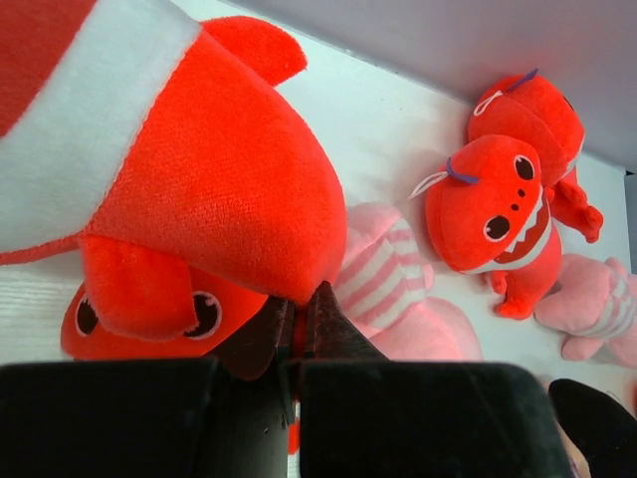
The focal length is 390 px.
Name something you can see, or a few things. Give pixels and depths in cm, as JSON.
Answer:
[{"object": "red monster", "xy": [230, 189], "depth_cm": 10.8}]

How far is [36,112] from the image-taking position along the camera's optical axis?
8.6 cm

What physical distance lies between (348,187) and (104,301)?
0.277m

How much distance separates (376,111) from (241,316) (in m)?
0.275

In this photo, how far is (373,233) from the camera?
0.284m

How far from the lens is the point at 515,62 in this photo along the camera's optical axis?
1.238 ft

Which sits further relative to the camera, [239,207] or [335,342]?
[239,207]

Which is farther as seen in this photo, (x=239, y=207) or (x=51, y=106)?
(x=239, y=207)

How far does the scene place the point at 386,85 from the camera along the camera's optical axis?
1.309 feet

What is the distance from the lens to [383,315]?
28.8 centimetres

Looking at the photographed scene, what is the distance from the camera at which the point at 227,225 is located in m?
0.109

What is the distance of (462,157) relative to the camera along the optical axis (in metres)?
0.342

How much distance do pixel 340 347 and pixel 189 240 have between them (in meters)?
0.054

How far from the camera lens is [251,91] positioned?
11.4cm

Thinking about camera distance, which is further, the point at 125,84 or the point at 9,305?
the point at 9,305

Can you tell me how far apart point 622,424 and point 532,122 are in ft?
0.974

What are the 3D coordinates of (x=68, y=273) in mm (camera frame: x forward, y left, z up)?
(249, 163, -19)

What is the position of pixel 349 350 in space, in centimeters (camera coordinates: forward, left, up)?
(8.1, -0.6, -2.2)
